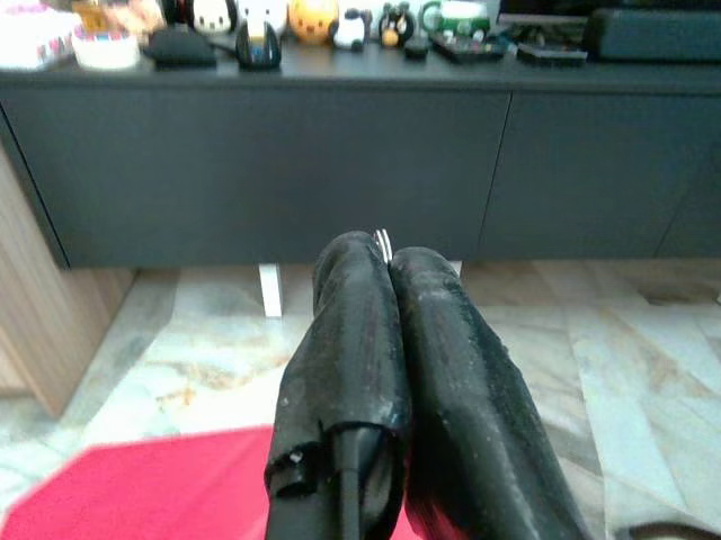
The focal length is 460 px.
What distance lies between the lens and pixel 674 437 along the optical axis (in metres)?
0.811

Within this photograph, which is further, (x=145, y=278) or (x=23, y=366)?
(x=145, y=278)

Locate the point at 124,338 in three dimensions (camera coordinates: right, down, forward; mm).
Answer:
(-498, 160, 970)

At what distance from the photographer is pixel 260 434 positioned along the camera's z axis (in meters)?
0.297

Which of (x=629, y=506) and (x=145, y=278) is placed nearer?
(x=629, y=506)

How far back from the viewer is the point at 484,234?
83.9 cm

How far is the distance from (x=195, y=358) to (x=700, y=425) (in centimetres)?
99.0

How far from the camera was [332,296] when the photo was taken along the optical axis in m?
0.068

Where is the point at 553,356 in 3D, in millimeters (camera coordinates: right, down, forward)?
(425, 198, 956)

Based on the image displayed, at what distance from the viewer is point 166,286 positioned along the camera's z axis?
1.115 m

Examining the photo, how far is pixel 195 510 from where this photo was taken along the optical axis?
25.4 centimetres

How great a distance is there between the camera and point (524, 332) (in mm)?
1013

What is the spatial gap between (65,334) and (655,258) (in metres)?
1.157

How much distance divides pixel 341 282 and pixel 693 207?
1016 mm

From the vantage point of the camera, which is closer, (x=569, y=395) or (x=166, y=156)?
(x=166, y=156)

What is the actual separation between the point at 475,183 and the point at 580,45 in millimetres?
378

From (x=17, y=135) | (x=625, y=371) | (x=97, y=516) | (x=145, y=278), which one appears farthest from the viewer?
(x=145, y=278)

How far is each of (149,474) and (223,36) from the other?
780 mm

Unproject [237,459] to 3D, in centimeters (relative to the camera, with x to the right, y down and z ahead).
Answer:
(-7.4, 12.3, 28.1)

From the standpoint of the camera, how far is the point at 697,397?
0.880 metres

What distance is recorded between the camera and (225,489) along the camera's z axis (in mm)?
265

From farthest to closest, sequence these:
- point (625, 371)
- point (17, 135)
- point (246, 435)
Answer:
1. point (625, 371)
2. point (17, 135)
3. point (246, 435)

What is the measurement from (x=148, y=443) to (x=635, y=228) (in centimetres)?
90.6
